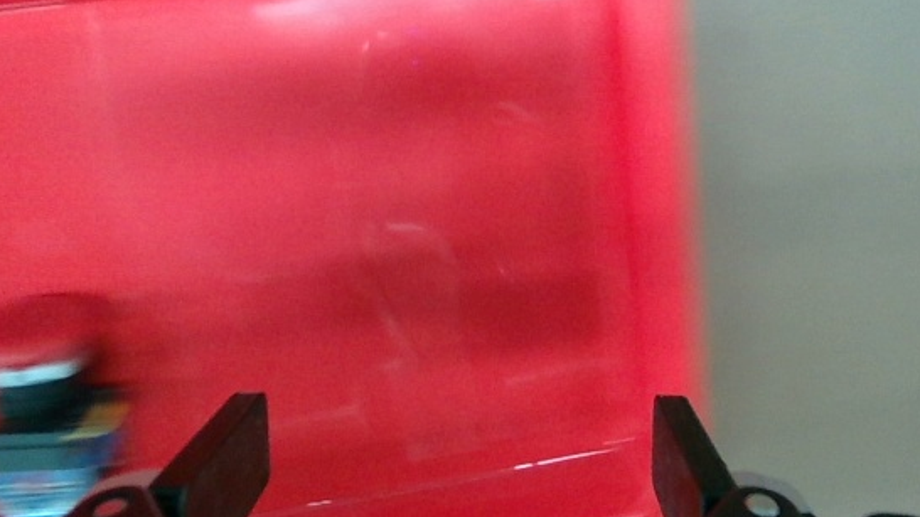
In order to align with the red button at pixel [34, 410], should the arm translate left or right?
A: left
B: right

A

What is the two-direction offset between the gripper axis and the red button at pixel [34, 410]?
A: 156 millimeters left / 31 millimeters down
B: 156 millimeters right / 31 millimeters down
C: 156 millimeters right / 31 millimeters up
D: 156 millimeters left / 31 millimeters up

A

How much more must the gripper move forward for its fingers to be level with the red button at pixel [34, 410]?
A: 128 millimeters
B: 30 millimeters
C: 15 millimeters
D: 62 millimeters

D

